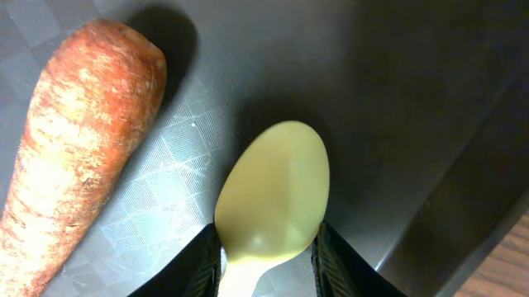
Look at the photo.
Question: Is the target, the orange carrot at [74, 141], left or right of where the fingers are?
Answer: Left!

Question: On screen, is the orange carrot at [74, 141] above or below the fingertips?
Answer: Above

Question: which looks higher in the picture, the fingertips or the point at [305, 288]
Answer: The fingertips

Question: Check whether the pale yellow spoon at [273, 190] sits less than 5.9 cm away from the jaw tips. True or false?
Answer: true

